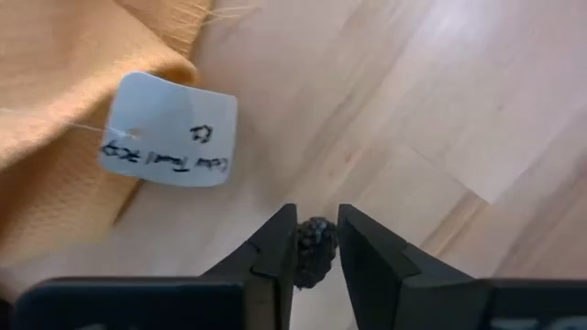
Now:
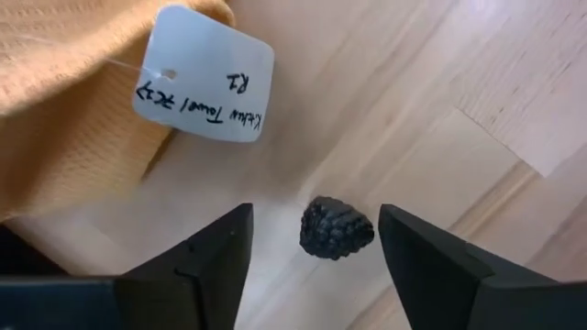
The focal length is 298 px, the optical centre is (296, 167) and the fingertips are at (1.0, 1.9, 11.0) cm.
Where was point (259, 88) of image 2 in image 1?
[223, 136]
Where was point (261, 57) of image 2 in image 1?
[224, 108]
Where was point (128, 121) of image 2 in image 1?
[95, 175]
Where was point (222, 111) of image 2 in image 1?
[188, 160]
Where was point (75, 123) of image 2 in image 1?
[41, 180]
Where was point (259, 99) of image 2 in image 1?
[224, 146]
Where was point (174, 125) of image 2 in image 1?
[141, 176]
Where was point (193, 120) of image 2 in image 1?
[159, 171]
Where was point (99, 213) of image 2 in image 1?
[71, 258]
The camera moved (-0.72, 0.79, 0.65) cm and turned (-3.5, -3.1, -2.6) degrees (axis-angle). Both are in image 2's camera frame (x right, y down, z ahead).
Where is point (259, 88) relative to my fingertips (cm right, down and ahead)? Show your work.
Same point in image 1: (223, 136)
Lens distortion: small
With the camera's turn undone = (223, 136) rotated by (3.5, 3.1, 2.6) degrees = (241, 115)
Parallax in y = 115 − 88 = 27 px
Pixels from centre = 115 − 167 = -52 px
Depth = (focal length × move down − pixels from centre × move ahead) / parallax = (298 × 0.79 − (-52) × 0.65) / 27 = (235.42 − (-33.8)) / 27 = 269.22 / 27 = 10.0 cm
Right of the camera = (x − centre x) × depth / focal length = (259 − 296) × 10.0 / 298 = -1.2 cm
Down from the camera = (y − centre y) × depth / focal length = (88 − 167) × 10.0 / 298 = -2.7 cm
From the fingertips = (right, down, depth) − fingertips = (-1.2, -2.7, 10.0) − (1.0, 1.9, 11.0) = (-2.2, -4.6, -1.0) cm
Between the fingers? no
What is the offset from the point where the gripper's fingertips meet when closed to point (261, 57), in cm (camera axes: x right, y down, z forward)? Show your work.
Same point in image 1: (224, 108)
Lens distortion: small
With the camera's turn undone = (224, 108) rotated by (3.5, 3.1, 2.6) degrees = (243, 87)
Parallax in y = 87 − 57 = 30 px
Pixels from centre = 87 − 167 = -80 px
Depth = (focal length × move down − pixels from centre × move ahead) / parallax = (298 × 0.79 − (-80) × 0.65) / 30 = (235.42 − (-52)) / 30 = 287.42 / 30 = 9.6 cm
Right of the camera = (x − centre x) × depth / focal length = (261 − 296) × 9.6 / 298 = -1.1 cm
Down from the camera = (y − centre y) × depth / focal length = (57 − 167) × 9.6 / 298 = -3.5 cm
From the fingertips = (right, down, depth) − fingertips = (-1.1, -3.5, 9.6) − (1.0, 1.9, 11.0) = (-2.1, -5.4, -1.4) cm
Between the fingers? no
